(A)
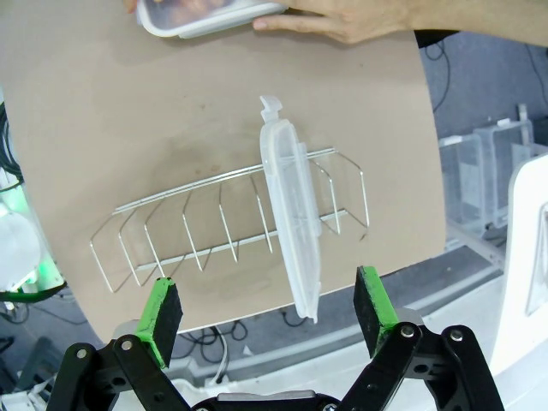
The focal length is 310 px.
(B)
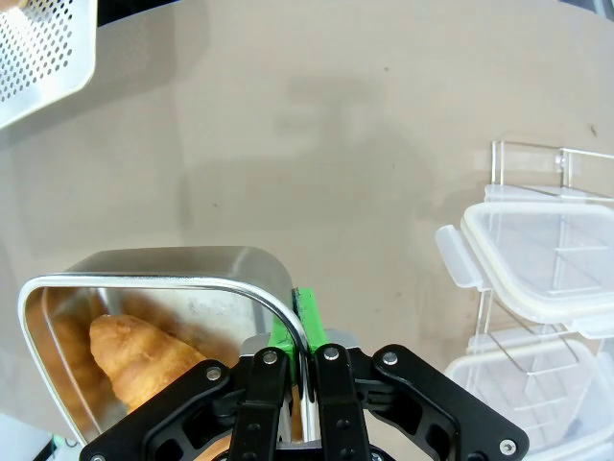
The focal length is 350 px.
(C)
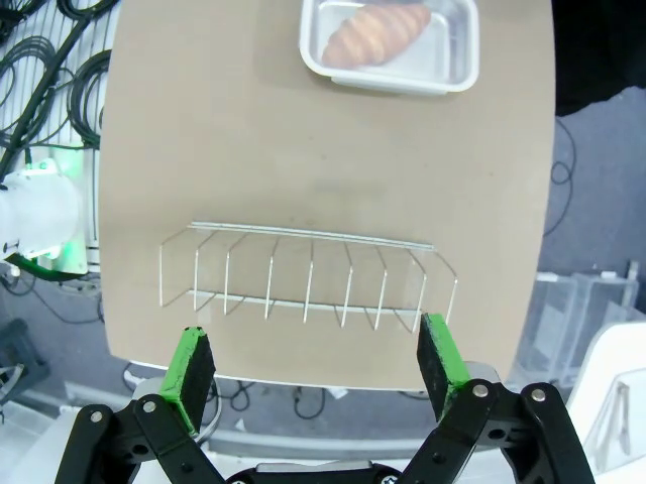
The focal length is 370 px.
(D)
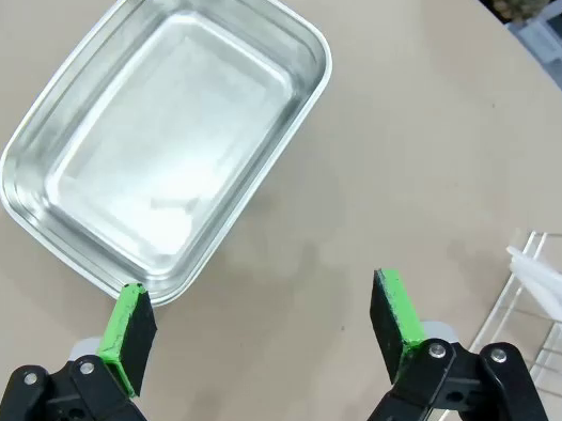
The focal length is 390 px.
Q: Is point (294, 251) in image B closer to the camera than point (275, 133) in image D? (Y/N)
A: N
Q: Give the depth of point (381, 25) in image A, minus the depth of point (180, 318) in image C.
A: -16.3 centimetres
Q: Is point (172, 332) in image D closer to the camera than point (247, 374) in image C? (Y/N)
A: Y
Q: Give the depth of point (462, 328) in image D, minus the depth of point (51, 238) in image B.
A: -6.4 centimetres
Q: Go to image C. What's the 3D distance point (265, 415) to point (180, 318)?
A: Roughly 126.7 centimetres
